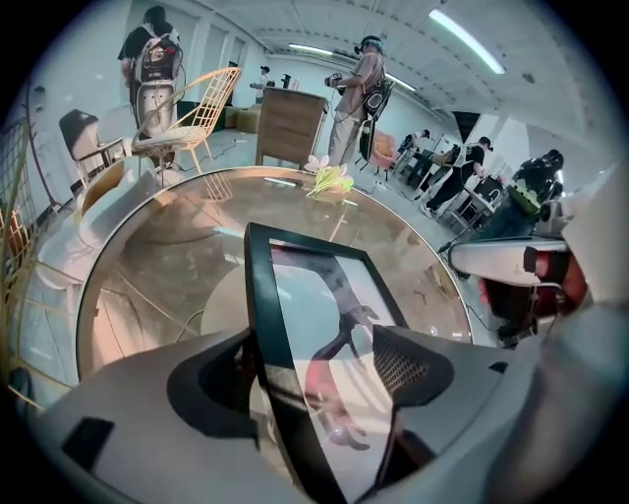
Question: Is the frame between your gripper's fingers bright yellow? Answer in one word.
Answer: No

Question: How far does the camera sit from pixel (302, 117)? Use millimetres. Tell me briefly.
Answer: Roughly 863 mm.

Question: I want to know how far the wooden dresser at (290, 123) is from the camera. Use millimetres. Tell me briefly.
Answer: Estimated at 896 mm.

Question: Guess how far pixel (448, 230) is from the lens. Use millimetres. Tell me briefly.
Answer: 2046 mm.

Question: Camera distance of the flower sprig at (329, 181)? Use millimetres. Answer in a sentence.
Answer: It's 313 mm away.

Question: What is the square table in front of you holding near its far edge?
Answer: The table is round; it holds a flower sprig.

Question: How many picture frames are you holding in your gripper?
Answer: You are holding one picture frame.

